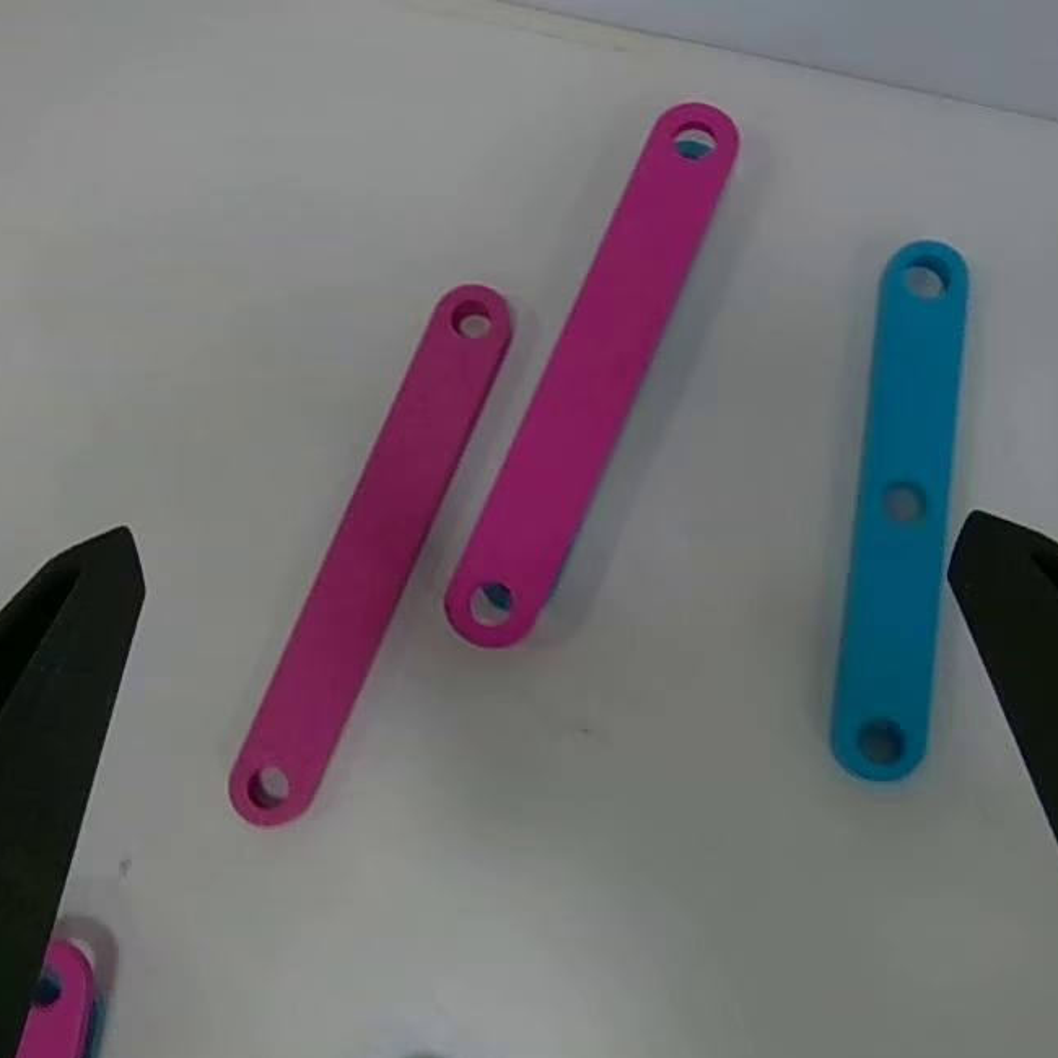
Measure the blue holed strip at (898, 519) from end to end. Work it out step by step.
True span ≈ 11.8 cm
Edges: (874, 780), (925, 241)
Span in the image = √((925 - 874)² + (780 - 241)²) = 541 px
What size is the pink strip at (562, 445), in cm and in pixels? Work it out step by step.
True span ≈ 13.1 cm
Edges: (476, 643), (710, 108)
Span in the image = √((710 - 476)² + (643 - 108)²) = 584 px
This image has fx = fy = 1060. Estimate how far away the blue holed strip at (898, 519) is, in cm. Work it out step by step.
Depth = focal length · true span / span in the image = 1060 · 11.8 / 541 = 23.1 cm
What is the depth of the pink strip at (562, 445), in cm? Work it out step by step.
Depth = focal length · true span / span in the image = 1060 · 13.1 / 584 = 23.8 cm
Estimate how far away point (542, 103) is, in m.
0.255
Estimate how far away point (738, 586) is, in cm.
23.1
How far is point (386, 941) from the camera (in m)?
0.225
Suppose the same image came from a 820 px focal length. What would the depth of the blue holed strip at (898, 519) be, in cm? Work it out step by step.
Depth = focal length · true span / span in the image = 820 · 11.8 / 541 = 17.9 cm
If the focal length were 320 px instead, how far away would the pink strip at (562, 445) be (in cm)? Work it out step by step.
Depth = focal length · true span / span in the image = 320 · 13.1 / 584 = 7.2 cm
